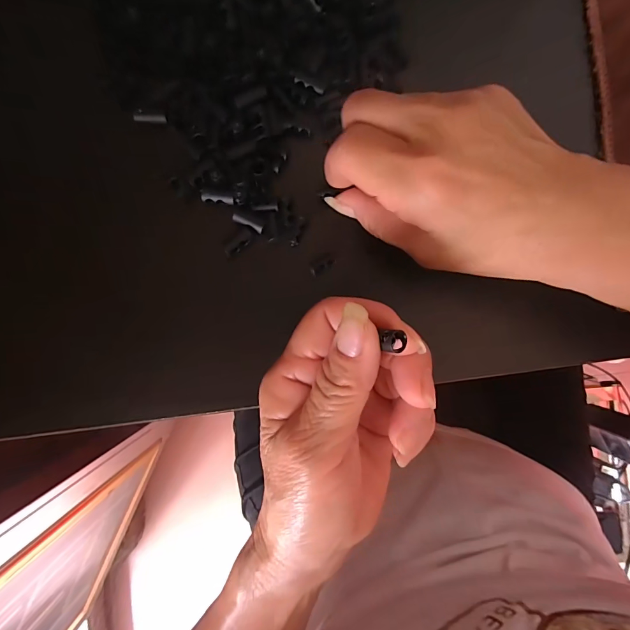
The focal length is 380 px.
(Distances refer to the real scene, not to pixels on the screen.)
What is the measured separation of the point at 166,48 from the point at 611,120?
0.838 ft

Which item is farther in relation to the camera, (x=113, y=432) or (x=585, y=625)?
(x=113, y=432)

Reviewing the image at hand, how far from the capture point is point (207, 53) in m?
0.205

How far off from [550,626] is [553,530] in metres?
0.106

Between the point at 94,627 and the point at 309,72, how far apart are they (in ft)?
3.937

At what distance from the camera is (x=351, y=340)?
14.5 cm

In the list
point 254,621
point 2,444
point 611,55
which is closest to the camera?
point 254,621

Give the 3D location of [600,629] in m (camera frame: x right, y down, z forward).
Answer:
(0.140, 0.154, 0.181)

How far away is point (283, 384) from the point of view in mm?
162

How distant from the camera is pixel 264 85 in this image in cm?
20.3

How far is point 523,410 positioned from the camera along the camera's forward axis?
484 mm

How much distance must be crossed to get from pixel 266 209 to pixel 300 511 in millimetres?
149

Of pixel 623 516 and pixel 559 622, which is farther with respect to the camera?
pixel 623 516

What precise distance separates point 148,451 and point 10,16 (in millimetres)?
673

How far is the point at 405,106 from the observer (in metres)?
0.154

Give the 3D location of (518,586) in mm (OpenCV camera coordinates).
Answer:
(122, 162, 222)

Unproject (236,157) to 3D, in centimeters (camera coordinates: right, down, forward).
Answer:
(-4.3, -8.7, 20.8)

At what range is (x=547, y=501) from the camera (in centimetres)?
29.7

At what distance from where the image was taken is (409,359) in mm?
156

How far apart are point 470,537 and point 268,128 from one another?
296 mm

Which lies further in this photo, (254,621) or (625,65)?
(625,65)

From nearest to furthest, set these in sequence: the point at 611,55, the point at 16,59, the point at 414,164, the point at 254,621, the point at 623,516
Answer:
the point at 414,164, the point at 254,621, the point at 611,55, the point at 16,59, the point at 623,516

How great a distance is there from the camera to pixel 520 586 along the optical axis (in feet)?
0.730
